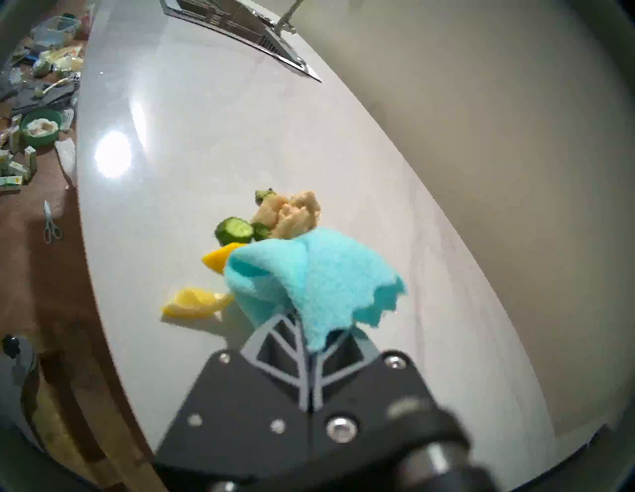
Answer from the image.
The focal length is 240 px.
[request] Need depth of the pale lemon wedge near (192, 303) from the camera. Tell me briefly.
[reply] The z-distance from the camera to the pale lemon wedge near (192, 303) is 129 mm.
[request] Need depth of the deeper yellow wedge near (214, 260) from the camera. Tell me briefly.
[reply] The z-distance from the camera to the deeper yellow wedge near (214, 260) is 158 mm.
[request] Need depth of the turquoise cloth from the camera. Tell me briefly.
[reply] The z-distance from the camera to the turquoise cloth is 88 mm.
